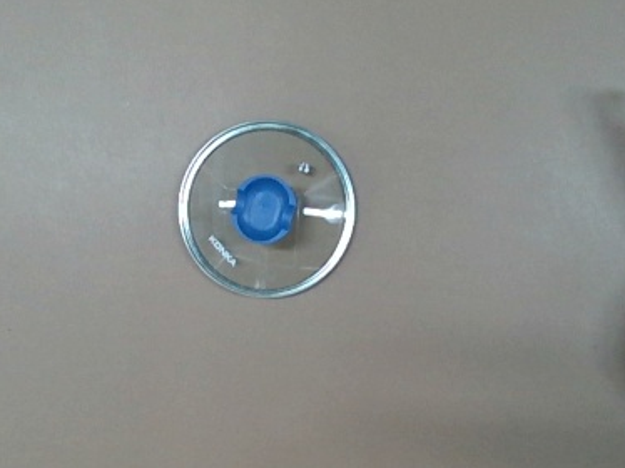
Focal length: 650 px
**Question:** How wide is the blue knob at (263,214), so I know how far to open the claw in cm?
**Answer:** 5.3

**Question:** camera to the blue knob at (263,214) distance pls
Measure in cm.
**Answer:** 58.1

